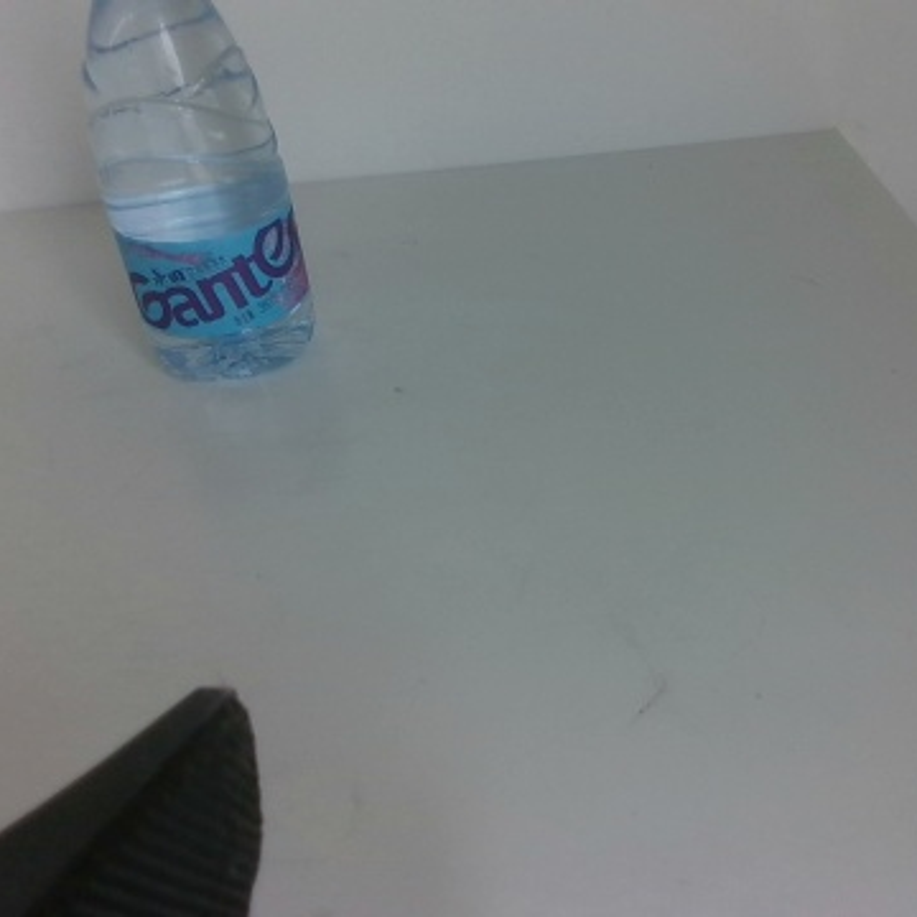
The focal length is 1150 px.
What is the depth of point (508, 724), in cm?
30.3
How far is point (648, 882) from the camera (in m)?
0.260
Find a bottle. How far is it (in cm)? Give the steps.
Location: (184, 149)
Endpoints: (106, 203), (280, 164)
Size in pixels = sqrt((280 - 106)^2 + (203 - 164)^2) = 178 px
Real size ≈ 6.5 cm
Depth = focal length * real size / size in pixels = 1150 * 6.5 / 178 = 42.0 cm
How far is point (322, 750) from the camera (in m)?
0.299
